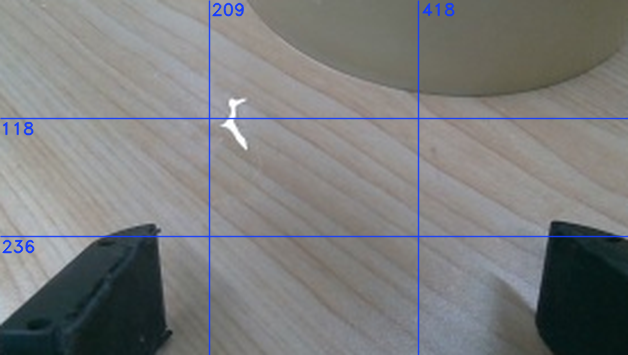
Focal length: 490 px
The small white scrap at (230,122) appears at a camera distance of 0.129 m.
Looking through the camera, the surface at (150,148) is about 0.125 m away.
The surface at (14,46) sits 0.143 m from the camera.
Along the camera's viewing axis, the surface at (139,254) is 0.079 m out.
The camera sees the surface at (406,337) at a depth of 0.100 m.
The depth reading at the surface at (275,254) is 0.109 m.
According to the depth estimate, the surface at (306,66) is 0.141 m from the camera.
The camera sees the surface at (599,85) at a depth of 0.139 m.
